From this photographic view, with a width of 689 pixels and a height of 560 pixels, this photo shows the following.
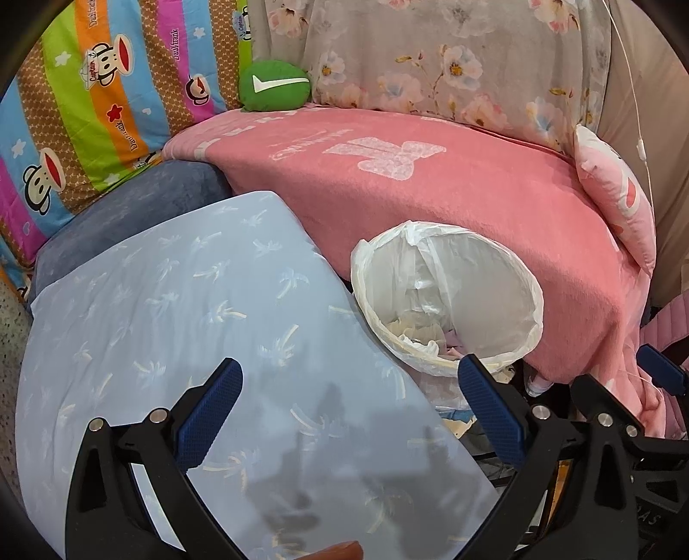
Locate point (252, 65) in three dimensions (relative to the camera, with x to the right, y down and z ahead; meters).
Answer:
(-0.470, -1.042, 0.893)

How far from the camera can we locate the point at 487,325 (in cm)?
39.6

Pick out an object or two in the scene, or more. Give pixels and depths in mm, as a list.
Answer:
- bin (448, 302): 454 mm

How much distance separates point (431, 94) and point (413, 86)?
78mm

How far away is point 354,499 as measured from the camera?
0.153m

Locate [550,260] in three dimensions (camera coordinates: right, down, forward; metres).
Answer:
(0.298, -0.031, 0.312)

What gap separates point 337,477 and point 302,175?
0.497 meters

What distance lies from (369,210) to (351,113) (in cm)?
64.7

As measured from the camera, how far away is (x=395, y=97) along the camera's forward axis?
2.847ft

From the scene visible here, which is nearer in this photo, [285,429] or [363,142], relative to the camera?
[285,429]

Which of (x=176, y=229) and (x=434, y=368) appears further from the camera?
(x=176, y=229)

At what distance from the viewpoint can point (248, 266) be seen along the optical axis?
33.9 cm

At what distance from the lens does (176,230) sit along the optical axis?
41.0 centimetres

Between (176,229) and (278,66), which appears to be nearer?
(176,229)

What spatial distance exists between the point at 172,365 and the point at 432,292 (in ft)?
1.352

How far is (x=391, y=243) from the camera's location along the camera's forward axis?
36.7cm

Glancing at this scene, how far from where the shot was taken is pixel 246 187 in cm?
63.9

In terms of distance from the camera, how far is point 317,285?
316mm
